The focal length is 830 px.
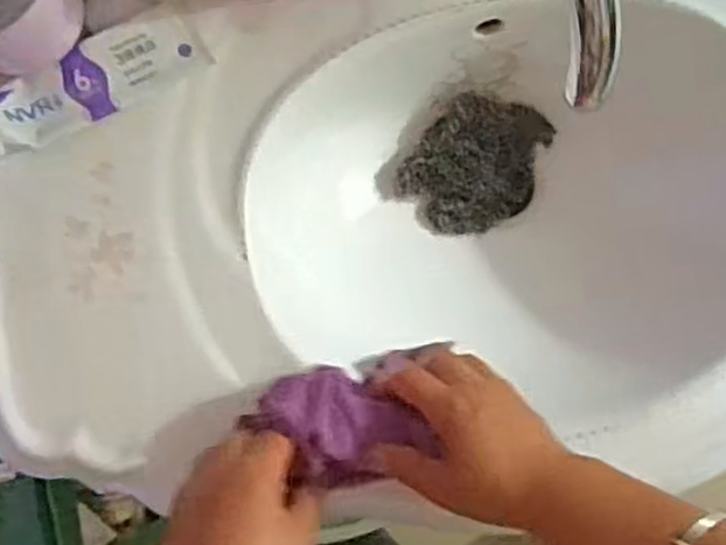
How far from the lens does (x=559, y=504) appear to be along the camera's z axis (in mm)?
464

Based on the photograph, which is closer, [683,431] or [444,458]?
[444,458]

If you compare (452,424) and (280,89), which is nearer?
(452,424)

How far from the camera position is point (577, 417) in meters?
0.609

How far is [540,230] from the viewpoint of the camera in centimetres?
70.5

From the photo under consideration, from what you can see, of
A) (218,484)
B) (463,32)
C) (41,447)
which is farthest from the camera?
(463,32)

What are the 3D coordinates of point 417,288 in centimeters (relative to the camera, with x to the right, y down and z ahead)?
(4.6, 1.2, 68.2)

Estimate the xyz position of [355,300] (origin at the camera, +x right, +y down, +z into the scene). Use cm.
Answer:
(-0.4, 2.0, 64.7)

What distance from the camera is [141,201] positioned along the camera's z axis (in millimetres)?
581

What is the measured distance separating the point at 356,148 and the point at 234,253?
14.3 centimetres

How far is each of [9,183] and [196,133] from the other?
0.123 meters

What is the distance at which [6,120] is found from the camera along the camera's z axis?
56.2 cm

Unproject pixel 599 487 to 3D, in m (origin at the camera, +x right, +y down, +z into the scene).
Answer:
(0.130, 0.116, 0.453)

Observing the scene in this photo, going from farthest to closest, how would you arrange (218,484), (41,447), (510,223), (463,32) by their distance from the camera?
1. (510,223)
2. (463,32)
3. (41,447)
4. (218,484)

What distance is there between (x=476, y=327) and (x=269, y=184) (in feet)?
0.676

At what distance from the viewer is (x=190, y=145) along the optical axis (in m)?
0.583

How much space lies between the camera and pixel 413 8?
1.916 feet

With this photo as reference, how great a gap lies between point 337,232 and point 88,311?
0.607ft

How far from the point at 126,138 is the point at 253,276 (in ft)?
0.419

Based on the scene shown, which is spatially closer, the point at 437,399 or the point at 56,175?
the point at 437,399

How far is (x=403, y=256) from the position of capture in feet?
2.266

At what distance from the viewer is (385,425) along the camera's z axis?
527mm

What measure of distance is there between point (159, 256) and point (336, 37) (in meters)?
0.197
